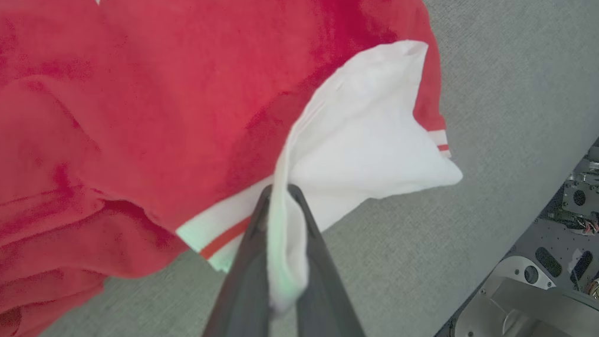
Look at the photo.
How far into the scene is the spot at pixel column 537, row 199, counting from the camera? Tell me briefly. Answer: 22.5 cm from the camera.
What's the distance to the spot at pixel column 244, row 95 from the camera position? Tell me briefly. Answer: Roughly 14.6 cm from the viewpoint.
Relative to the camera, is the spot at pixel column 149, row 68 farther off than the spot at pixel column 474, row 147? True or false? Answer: False.
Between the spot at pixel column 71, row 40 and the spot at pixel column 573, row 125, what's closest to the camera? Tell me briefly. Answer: The spot at pixel column 71, row 40.
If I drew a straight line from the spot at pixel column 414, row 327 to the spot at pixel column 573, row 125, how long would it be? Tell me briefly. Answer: Close to 20.1 cm.
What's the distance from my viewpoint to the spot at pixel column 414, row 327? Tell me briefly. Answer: Roughly 21.0 cm.
